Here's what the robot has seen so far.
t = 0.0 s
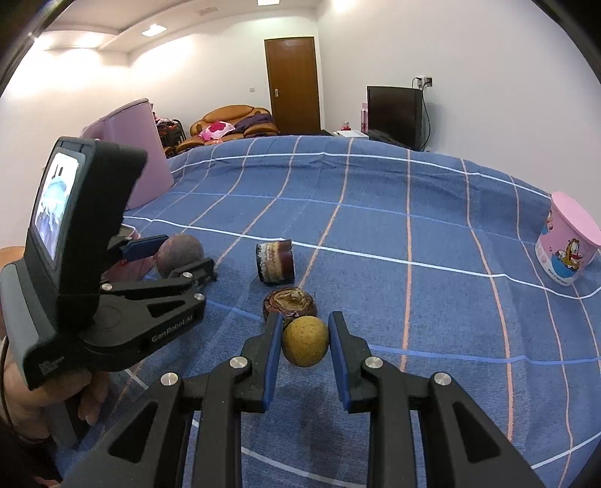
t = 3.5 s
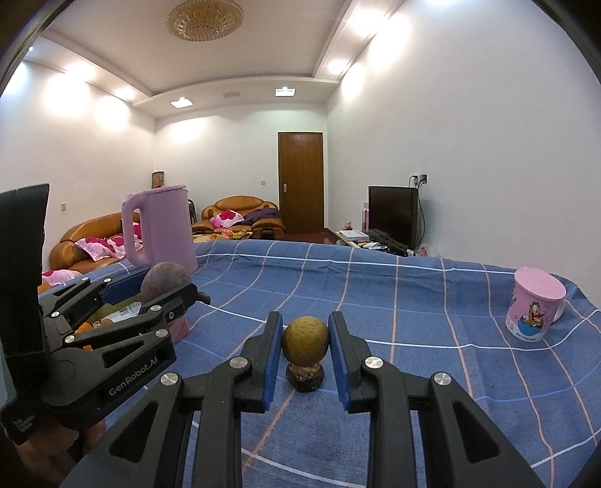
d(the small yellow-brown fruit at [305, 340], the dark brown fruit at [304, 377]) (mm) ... 113
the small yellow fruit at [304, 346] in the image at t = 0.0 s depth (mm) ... 107
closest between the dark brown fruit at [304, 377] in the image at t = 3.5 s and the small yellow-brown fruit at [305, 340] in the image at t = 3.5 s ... small yellow-brown fruit
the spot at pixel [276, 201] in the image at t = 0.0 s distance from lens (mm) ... 308
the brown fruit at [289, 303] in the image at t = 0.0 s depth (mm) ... 151
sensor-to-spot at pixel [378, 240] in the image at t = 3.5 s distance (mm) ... 1987
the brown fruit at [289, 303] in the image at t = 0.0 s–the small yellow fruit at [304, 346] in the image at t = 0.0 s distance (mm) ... 47
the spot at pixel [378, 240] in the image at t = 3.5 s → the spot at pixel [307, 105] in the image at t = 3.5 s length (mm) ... 3536
